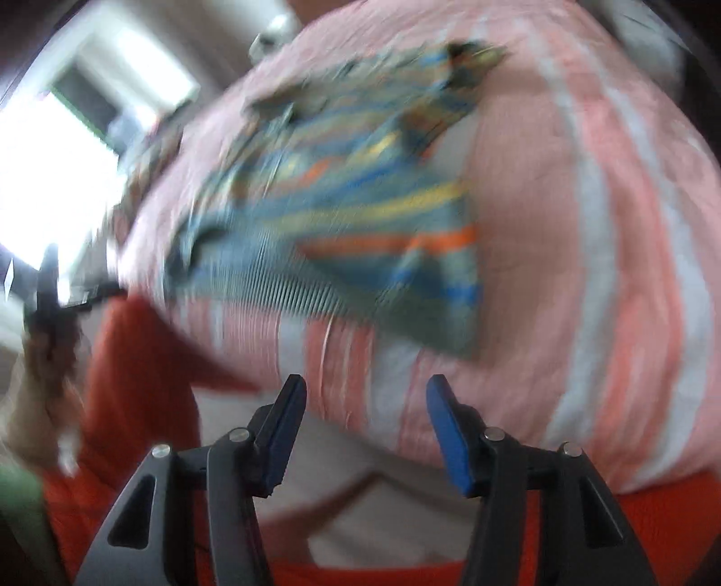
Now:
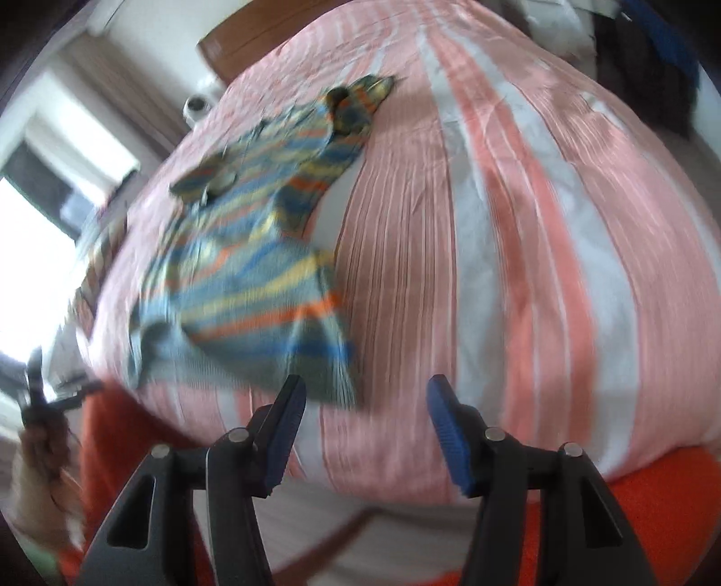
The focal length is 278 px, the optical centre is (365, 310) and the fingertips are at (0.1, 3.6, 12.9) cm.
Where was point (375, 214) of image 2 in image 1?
[502, 166]
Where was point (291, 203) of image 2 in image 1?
[408, 133]
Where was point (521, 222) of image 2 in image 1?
[634, 219]
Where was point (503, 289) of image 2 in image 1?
[618, 275]
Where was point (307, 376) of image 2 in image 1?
[414, 313]
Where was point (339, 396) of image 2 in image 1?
[452, 341]
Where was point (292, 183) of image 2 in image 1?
[408, 115]
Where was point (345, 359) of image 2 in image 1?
[468, 302]
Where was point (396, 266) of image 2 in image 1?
[526, 222]
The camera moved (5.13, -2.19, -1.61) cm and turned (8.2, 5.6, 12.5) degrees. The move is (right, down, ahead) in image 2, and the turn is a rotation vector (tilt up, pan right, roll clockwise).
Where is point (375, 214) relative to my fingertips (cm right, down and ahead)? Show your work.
In image 1: (502, 166)
Lens distortion: too large to triangulate
Estimated depth ≈ 20.3 cm
Right of the camera ≈ 0.8 cm
Down from the camera ≈ -7.4 cm
From the fingertips = (right, down, depth) - fingertips = (0.8, -7.4, 20.3) - (0.1, 3.6, 12.9) = (0.7, -11.0, 7.4) cm
Between the fingers? no
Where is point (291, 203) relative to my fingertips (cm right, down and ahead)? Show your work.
In image 1: (408, 133)
Lens distortion: too large to triangulate
Estimated depth ≈ 24.1 cm
Right of the camera ≈ -6.9 cm
Down from the camera ≈ -10.1 cm
From the fingertips = (right, down, depth) - fingertips = (-6.9, -10.1, 24.1) - (0.1, 3.6, 12.9) = (-7.0, -13.7, 11.2) cm
Between the fingers? no
